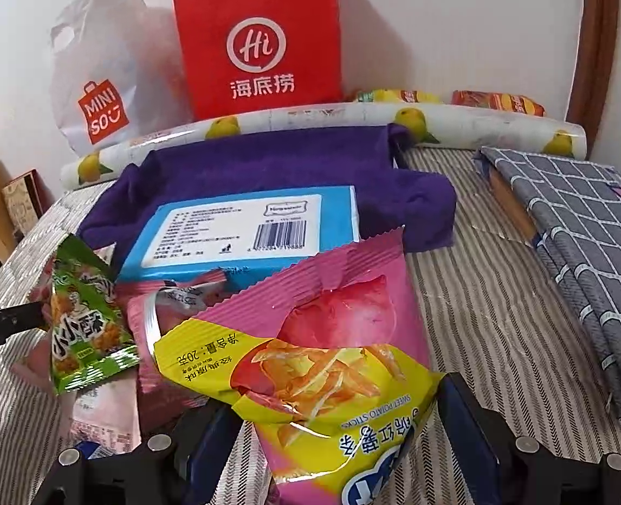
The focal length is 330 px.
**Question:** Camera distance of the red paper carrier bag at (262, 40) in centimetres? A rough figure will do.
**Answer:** ~40 centimeters.

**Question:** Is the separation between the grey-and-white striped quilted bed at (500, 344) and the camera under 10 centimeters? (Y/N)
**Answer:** N.

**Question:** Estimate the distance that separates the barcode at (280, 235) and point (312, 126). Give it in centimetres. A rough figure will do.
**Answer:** ~27 centimeters.

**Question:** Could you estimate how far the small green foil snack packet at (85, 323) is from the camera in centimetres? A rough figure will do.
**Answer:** ~14 centimeters.

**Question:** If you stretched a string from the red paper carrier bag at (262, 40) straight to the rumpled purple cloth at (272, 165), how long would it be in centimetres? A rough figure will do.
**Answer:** ~19 centimeters.

